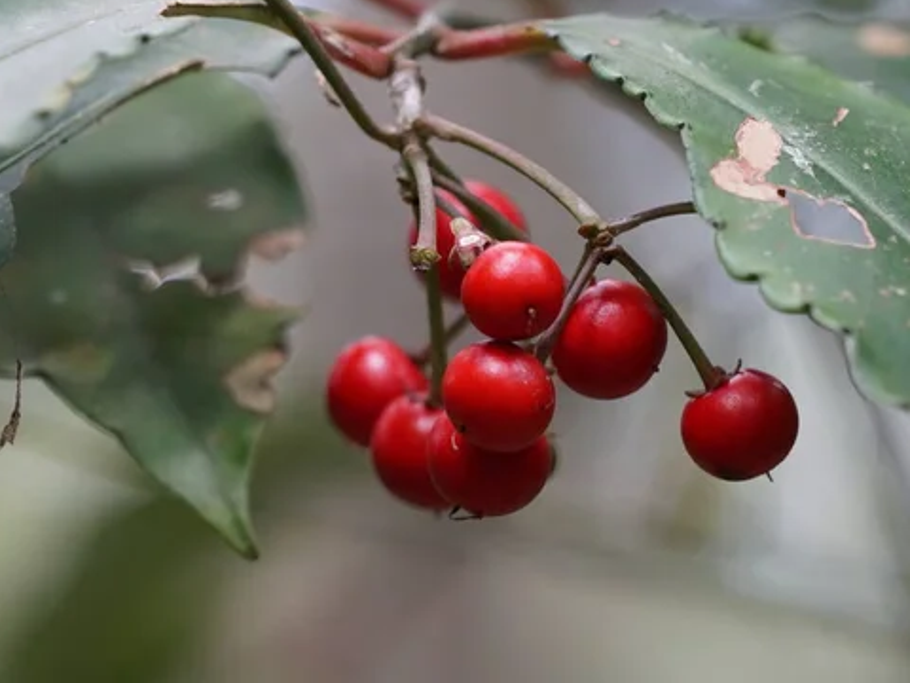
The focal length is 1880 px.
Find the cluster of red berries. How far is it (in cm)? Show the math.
Position in the image: (520, 387)
Endpoints: (330, 380), (785, 387)
Span in pixels = √((785 − 330)² + (387 − 380)²) = 455 px
True span ≈ 2.7 cm
Depth = focal length × true span / span in pixels = 1880 × 2.7 / 455 = 11.2 cm
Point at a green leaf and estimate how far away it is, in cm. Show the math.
Position in the image: (129, 321)
Endpoints: (145, 465), (160, 90)
Span in pixels = √((160 − 145)² + (465 − 90)²) = 375 px
True span ≈ 2.9 cm
Depth = focal length × true span / span in pixels = 1880 × 2.9 / 375 = 14.5 cm
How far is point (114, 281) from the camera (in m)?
0.146
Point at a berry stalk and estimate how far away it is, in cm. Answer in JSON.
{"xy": [304, 36], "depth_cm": 11.6}
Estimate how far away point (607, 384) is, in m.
0.113
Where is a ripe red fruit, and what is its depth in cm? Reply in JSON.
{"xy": [486, 473], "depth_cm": 11.8}
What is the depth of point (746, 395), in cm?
11.2
